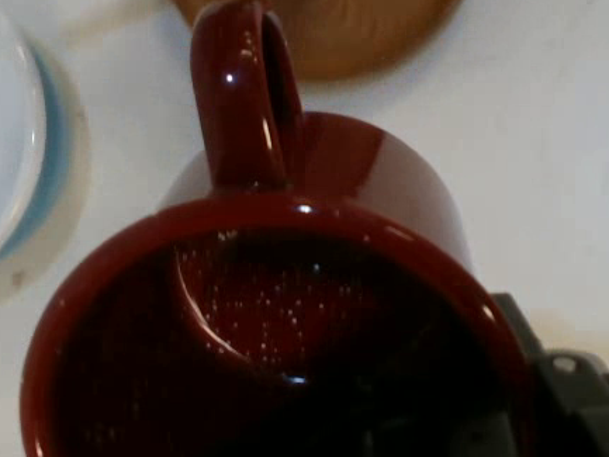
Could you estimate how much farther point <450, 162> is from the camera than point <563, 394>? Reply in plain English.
24.4 cm farther.
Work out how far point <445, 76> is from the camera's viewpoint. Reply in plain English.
Roughly 37.2 cm.
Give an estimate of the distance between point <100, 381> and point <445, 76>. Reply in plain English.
Just about 24.4 cm.
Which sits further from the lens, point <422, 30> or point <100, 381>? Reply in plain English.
It would be point <422, 30>.
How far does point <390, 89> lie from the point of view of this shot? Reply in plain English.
It's about 37.8 cm away.
